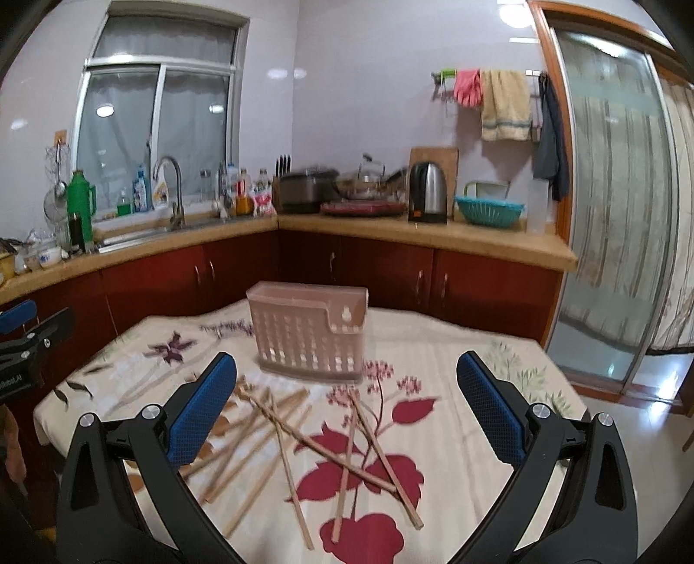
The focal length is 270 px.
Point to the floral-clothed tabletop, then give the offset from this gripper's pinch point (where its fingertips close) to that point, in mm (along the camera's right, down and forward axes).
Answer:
(437, 368), offset (162, 126, 320)

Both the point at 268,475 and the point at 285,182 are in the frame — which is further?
the point at 285,182

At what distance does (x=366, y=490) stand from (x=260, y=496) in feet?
0.397

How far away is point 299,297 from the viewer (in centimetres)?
44.3

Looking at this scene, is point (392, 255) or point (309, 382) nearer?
point (309, 382)

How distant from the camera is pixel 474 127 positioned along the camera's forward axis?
1008 millimetres

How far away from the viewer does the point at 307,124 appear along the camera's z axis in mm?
1621

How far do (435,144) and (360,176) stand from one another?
0.466 metres

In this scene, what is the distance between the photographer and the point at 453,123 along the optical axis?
1.065 m

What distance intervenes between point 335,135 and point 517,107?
108.8 cm

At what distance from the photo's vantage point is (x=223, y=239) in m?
0.959

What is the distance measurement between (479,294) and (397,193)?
26.94 inches

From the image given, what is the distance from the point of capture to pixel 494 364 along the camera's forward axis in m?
0.444

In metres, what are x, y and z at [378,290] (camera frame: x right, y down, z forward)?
(0.104, 0.037, 0.908)

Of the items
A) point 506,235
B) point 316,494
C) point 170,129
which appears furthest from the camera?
point 170,129

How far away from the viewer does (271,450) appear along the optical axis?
28.3 centimetres

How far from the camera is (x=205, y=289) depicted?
3.030ft

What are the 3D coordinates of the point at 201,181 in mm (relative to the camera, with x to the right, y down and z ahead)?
(-933, -626, 1447)
